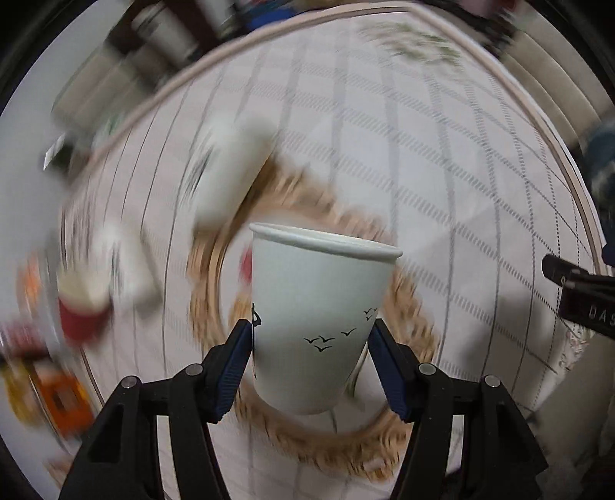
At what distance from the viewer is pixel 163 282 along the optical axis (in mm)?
244

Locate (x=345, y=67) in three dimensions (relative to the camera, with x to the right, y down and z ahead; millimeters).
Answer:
(50, -260, 236)

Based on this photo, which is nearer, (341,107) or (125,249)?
(125,249)

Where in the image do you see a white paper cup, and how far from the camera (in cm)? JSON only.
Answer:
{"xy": [319, 315], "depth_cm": 8.7}

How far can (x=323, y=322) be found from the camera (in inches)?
3.46

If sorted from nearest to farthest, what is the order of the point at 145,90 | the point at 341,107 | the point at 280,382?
1. the point at 280,382
2. the point at 341,107
3. the point at 145,90

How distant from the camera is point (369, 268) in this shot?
0.270 feet

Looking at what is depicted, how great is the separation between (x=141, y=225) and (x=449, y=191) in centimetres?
37.6

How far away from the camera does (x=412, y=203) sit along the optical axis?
21.1 cm

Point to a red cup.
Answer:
(83, 312)

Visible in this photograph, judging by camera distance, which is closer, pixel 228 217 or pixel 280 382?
pixel 280 382

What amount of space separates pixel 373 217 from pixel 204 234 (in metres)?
0.177

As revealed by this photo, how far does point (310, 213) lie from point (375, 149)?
0.097 meters

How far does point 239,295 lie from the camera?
0.748ft

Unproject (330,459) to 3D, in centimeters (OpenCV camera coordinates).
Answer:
(2.4, 22.6, 19.7)

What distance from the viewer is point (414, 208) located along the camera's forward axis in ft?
0.690

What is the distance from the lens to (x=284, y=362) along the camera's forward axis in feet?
0.330

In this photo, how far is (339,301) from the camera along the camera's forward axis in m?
0.085

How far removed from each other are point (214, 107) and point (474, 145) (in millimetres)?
340
